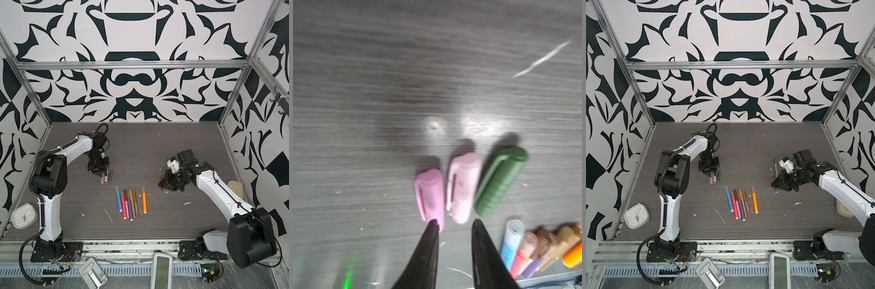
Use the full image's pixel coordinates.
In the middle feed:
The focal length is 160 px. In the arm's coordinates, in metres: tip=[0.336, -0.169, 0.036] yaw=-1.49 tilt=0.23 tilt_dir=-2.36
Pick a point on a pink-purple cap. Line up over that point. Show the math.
Pink-purple cap: pixel (431, 197)
Where the gripper would land: (448, 203)
Offset right in the image ≈ -0.011 m
Offset up in the image ≈ 0.012 m
Image right, in the arm's axes = (cos(yaw), sin(yaw)) = (cos(-1.49), sin(-1.49)) = (0.081, -0.997)
Image up, in the arm's axes = (-sin(yaw), cos(yaw)) = (0.997, 0.081)
Move = offset right × image right + offset up × image up = -0.011 × (0.081, -0.997) + 0.012 × (0.997, 0.081) = (0.011, 0.012) m
Target = tip + move = (0.336, -0.169) + (0.011, 0.012) = (0.347, -0.157) m
Distance to move = √(0.011² + 0.012²) = 0.016 m
Lined up to begin with (within 0.02 m)? 0.016 < 0.02, so yes
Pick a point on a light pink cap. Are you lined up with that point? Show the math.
Light pink cap: pixel (462, 187)
Where the gripper would land: (448, 203)
Offset right in the image ≈ 0.008 m
Offset up in the image ≈ 0.018 m
Image right, in the arm's axes = (cos(yaw), sin(yaw)) = (cos(-1.49), sin(-1.49)) = (0.081, -0.997)
Image up, in the arm's axes = (-sin(yaw), cos(yaw)) = (0.997, 0.081)
Move = offset right × image right + offset up × image up = 0.008 × (0.081, -0.997) + 0.018 × (0.997, 0.081) = (0.019, -0.007) m
Target = tip + move = (0.336, -0.169) + (0.019, -0.007) = (0.355, -0.176) m
Distance to move = √(0.019² + (-0.007)²) = 0.02025 m
Lined up (within 0.02 m)? 0.02025 ≥ 0.02, so no
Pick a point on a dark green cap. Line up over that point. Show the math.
Dark green cap: pixel (499, 180)
Where the gripper would land: (448, 203)
Offset right in the image ≈ 0.031 m
Offset up in the image ≈ 0.020 m
Image right, in the arm's axes = (cos(yaw), sin(yaw)) = (cos(-1.49), sin(-1.49)) = (0.081, -0.997)
Image up, in the arm's axes = (-sin(yaw), cos(yaw)) = (0.997, 0.081)
Move = offset right × image right + offset up × image up = 0.031 × (0.081, -0.997) + 0.020 × (0.997, 0.081) = (0.022, -0.029) m
Target = tip + move = (0.336, -0.169) + (0.022, -0.029) = (0.358, -0.198) m
Distance to move = √(0.022² + (-0.029)²) = 0.036 m
Lined up to begin with (within 0.02 m)? 0.036 ≥ 0.02, so no
